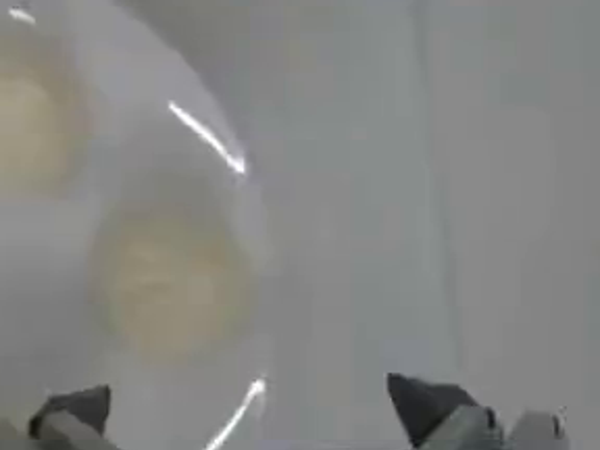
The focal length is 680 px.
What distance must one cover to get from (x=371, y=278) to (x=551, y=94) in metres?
0.18

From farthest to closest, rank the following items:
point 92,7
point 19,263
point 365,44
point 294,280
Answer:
point 365,44 → point 294,280 → point 92,7 → point 19,263

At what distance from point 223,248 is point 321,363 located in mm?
106

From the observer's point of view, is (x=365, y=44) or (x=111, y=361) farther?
(x=365, y=44)

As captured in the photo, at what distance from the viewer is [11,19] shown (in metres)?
0.33

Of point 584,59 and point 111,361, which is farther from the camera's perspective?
point 584,59

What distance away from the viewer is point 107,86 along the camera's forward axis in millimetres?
366

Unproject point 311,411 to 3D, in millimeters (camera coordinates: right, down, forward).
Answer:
(6, 119, 436)

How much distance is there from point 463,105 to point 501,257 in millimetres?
118

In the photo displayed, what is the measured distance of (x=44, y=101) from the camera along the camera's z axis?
340mm

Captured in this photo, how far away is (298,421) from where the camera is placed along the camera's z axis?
1.397 ft

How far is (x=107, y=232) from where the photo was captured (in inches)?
13.93

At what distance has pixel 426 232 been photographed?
0.54m

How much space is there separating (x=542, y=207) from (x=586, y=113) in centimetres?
6.7

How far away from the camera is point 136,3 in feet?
1.33

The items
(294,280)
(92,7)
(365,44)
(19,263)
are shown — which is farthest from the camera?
(365,44)

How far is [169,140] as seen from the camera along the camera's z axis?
0.40 m

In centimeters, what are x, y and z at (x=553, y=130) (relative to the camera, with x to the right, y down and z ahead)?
(16.9, -6.4, 48.3)

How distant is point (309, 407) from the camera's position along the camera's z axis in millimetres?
436

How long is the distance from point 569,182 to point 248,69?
227mm

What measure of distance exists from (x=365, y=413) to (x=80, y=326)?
0.22 meters

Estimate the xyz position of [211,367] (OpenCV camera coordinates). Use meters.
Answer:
(-0.052, 0.081, 0.385)

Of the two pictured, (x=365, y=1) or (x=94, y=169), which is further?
(x=365, y=1)
